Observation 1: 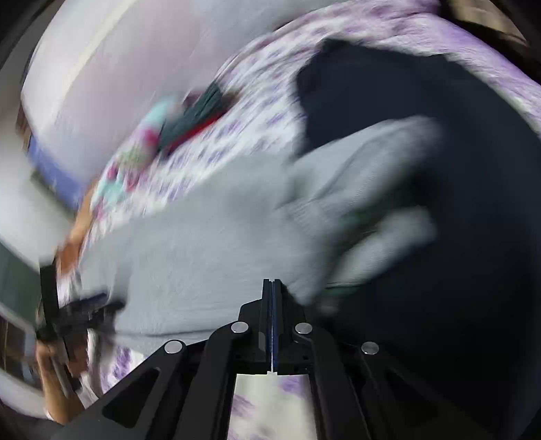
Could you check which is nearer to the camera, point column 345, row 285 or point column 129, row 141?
I'd say point column 345, row 285.
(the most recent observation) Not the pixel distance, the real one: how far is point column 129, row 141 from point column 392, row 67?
The distance is about 75.2 cm.
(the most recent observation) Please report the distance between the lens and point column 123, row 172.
52.4 cm, roughly.
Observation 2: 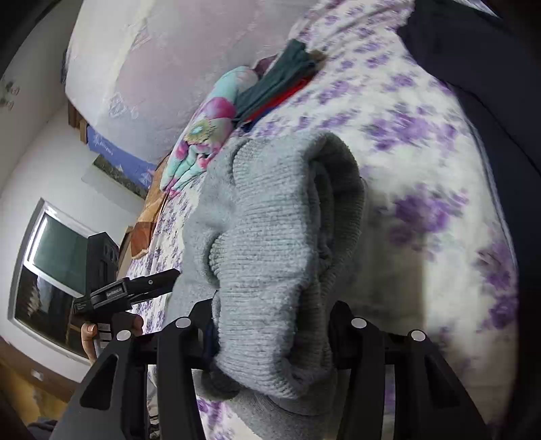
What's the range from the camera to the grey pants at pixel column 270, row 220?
It's about 7.8 cm away.
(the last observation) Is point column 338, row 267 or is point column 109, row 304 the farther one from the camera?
Probably point column 109, row 304.
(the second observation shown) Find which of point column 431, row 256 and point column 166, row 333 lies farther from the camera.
Point column 431, row 256, by depth.
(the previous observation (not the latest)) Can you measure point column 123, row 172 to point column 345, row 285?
I'd say 66.4 cm.
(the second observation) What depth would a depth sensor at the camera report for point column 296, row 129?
The depth is 29.3 cm.
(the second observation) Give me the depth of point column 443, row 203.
9.9 cm, roughly.
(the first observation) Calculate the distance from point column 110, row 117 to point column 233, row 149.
They're about 91.4 cm apart.
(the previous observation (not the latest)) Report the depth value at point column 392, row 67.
Point column 392, row 67 sits about 20.1 cm away.
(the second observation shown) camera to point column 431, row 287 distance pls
Its depth is about 8.8 cm.
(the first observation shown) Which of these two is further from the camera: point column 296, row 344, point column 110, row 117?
Point column 110, row 117, by depth.
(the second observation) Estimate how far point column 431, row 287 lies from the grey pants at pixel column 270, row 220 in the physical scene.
~9.7 cm
